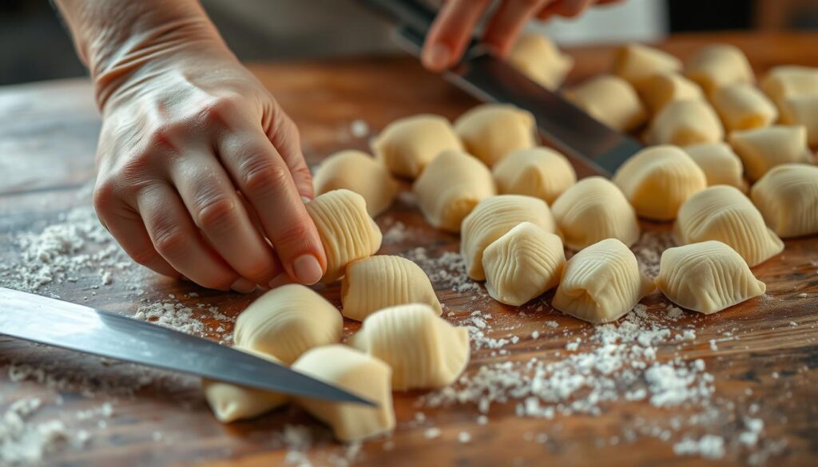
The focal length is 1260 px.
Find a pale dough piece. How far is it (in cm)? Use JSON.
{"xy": [414, 346], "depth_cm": 43.9}
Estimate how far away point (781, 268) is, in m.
0.520
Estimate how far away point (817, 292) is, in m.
0.501
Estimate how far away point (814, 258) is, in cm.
52.8
